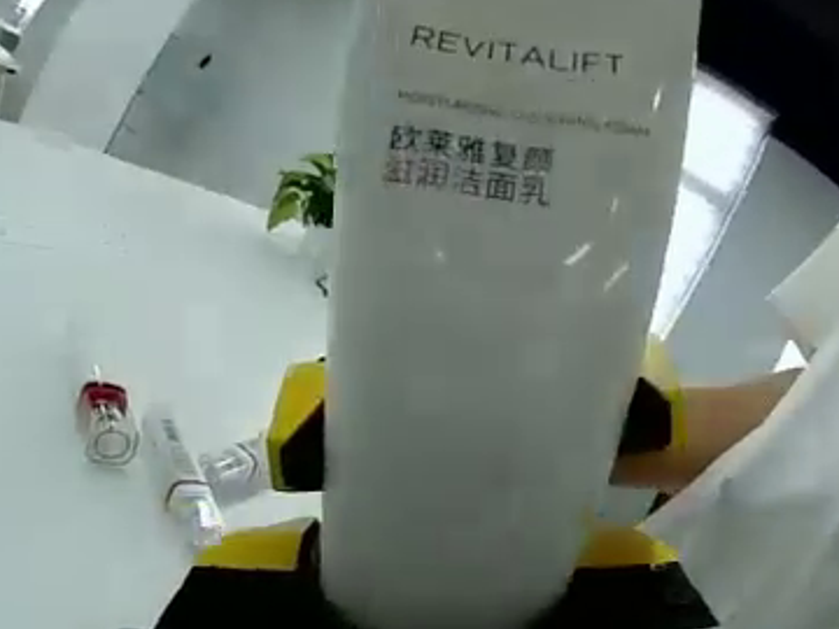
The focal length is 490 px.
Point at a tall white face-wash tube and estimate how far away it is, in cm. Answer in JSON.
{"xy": [518, 68], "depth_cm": 5.7}
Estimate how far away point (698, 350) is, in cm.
233.9
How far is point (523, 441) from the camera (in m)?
0.065
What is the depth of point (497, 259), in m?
0.063
